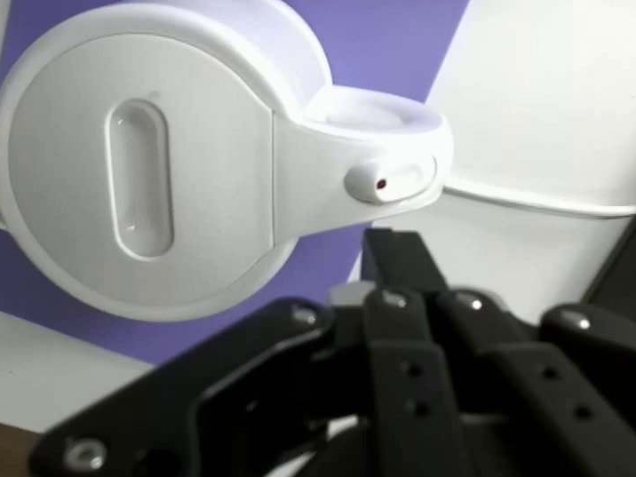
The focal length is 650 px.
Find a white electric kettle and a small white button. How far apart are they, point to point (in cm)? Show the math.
White electric kettle: at (173, 148), depth ~ 23.5 cm
Small white button: at (386, 179), depth ~ 24.1 cm
Difference in the image plane ~ 7.9 cm
Depth difference = 24.1 - 23.5 = 0.6 cm
Straight-line distance = sqrt(difference in the image plane**2 + depth difference**2) = sqrt(7.9**2 + 0.6**2) = 7.9 cm
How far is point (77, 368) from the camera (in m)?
0.492
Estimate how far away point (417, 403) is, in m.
0.090
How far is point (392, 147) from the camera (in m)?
0.243
